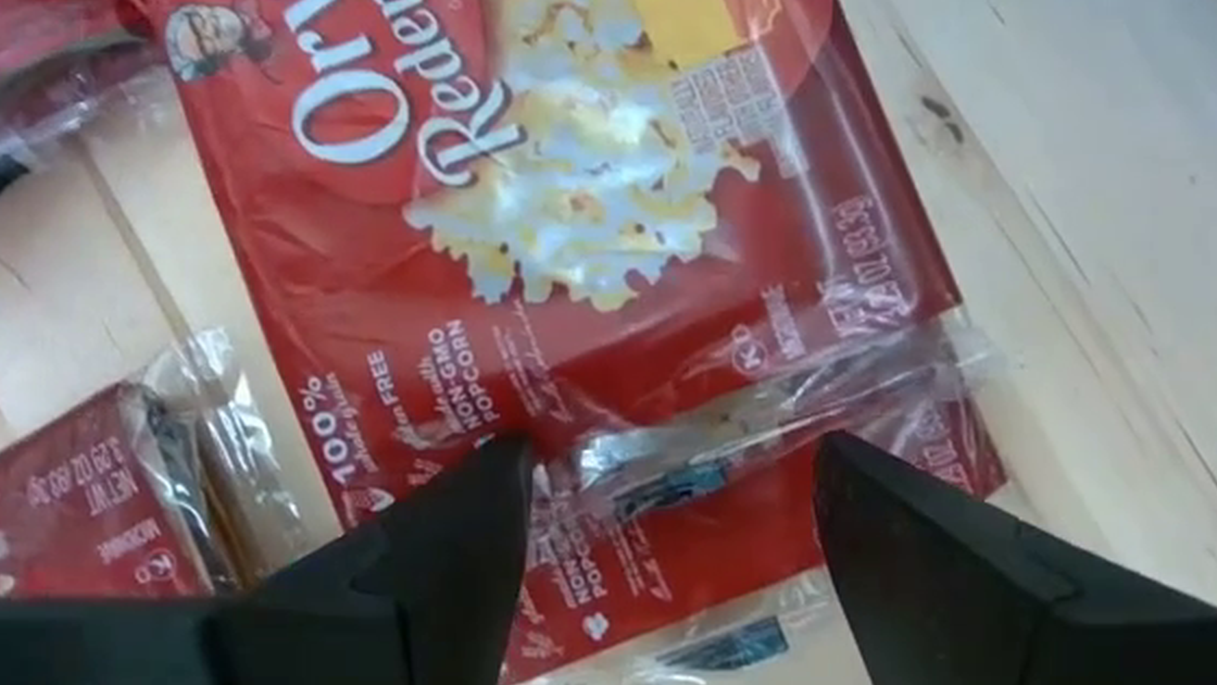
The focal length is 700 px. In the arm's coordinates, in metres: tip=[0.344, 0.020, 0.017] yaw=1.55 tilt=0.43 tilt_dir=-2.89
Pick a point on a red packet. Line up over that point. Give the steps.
Red packet: at (53, 522)
Spot straight below the gripper: (676, 459)
Offset right in the picture ≈ -0.113 m
Offset up in the picture ≈ -0.014 m
Picture right, in the arm's axes = (cos(yaw), sin(yaw)) = (cos(1.55), sin(1.55)) = (0.021, 1.000)
Picture up, in the arm's axes = (-sin(yaw), cos(yaw)) = (-1.000, 0.021)
Move = offset right × picture right + offset up × picture up = -0.113 × (0.021, 1.000) + (-0.014) × (-1.000, 0.021) = (0.012, -0.113) m
New position = tip + move = (0.344, 0.020) + (0.012, -0.113) = (0.356, -0.093) m
Length of the move = √(0.012² + (-0.113)²) = 0.114 m
Lined up already (within 0.02 m)? 0.114 ≥ 0.02, so no
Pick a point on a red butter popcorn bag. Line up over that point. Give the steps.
Red butter popcorn bag: at (561, 183)
Spot straight below the gripper: (676, 459)
Offset right in the picture ≈ -0.016 m
Offset up in the picture ≈ 0.040 m
Picture right, in the arm's axes = (cos(yaw), sin(yaw)) = (cos(1.55), sin(1.55)) = (0.021, 1.000)
Picture up, in the arm's axes = (-sin(yaw), cos(yaw)) = (-1.000, 0.021)
Move = offset right × picture right + offset up × picture up = -0.016 × (0.021, 1.000) + 0.040 × (-1.000, 0.021) = (-0.040, -0.015) m
New position = tip + move = (0.344, 0.020) + (-0.040, -0.015) = (0.304, 0.005) m
Length of the move = √((-0.040)² + (-0.015)²) = 0.043 m
Lined up already (within 0.02 m)? 0.043 ≥ 0.02, so no
